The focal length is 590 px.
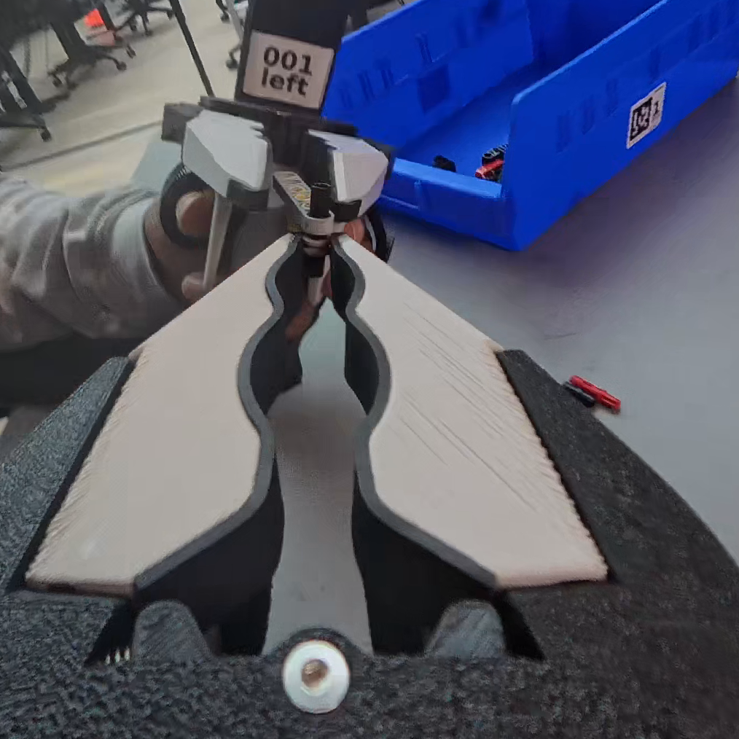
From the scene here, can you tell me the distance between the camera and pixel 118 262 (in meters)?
0.305

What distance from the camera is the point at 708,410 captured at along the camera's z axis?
0.262 m

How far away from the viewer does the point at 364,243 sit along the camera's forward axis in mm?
231

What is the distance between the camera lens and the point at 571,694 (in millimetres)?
56

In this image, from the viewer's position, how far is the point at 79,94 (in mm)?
3703

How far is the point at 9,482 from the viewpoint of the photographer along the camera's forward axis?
0.073 m

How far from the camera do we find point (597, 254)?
34.4 centimetres

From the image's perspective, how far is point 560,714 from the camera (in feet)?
0.180

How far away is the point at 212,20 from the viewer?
422.4 centimetres
